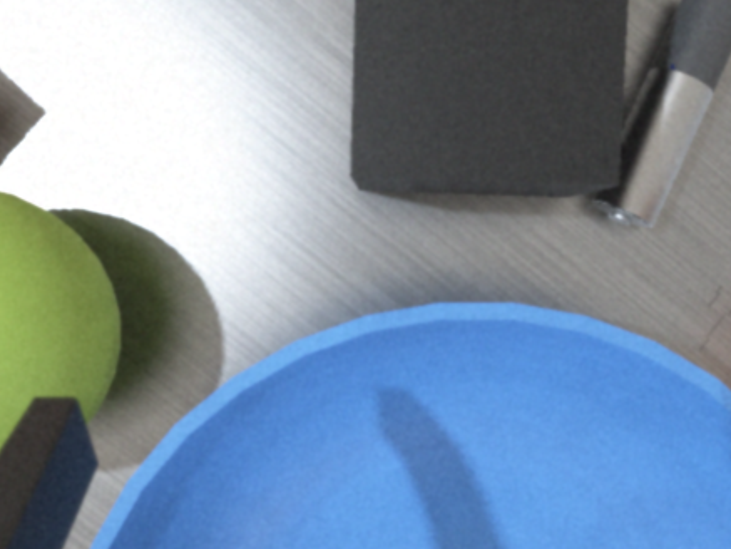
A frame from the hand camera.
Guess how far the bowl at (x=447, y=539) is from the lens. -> 0.189 m
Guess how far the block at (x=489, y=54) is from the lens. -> 0.147 m
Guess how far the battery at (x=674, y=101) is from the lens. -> 0.174 m
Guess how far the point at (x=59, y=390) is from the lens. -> 0.151 m
